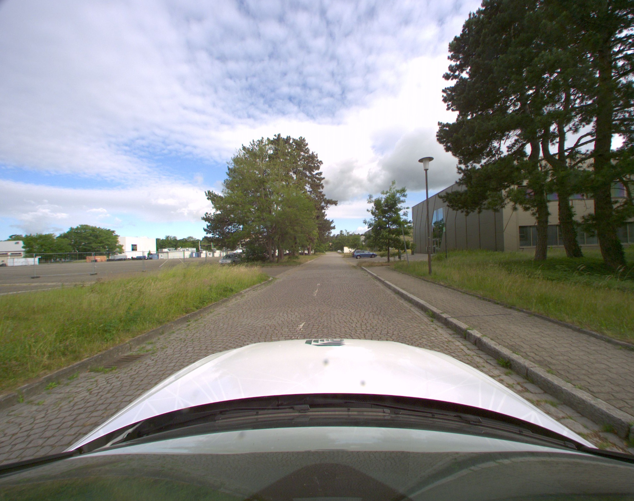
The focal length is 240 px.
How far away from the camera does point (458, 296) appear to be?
6.87 metres

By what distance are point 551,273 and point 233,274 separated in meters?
12.9

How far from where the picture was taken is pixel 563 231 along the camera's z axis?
14613 mm

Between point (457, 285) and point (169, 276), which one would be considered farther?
point (169, 276)

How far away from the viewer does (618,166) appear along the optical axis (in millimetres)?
7942

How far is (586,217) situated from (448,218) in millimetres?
28240

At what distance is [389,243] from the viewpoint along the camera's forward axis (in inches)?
880

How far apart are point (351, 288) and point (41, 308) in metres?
8.87

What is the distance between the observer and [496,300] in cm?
581

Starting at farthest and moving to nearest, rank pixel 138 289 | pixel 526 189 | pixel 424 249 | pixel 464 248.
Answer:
pixel 424 249, pixel 464 248, pixel 526 189, pixel 138 289

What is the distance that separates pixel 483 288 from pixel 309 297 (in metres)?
5.33

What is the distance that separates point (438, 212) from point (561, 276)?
32925 mm

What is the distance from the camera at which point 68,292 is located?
7.53 metres

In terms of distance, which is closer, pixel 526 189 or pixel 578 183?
pixel 578 183

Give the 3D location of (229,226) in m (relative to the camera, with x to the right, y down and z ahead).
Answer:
(-13.50, -3.20, 34.72)

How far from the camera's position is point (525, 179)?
9.63 meters

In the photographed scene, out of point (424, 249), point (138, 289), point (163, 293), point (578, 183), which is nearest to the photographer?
point (163, 293)

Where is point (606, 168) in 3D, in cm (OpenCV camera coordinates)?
(976, -270, 812)

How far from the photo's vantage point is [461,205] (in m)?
14.4

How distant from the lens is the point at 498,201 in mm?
10127

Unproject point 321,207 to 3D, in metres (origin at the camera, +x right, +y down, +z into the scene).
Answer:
(-0.01, -6.62, 37.85)

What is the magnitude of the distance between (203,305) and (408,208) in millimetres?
19482

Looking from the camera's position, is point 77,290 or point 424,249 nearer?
point 77,290
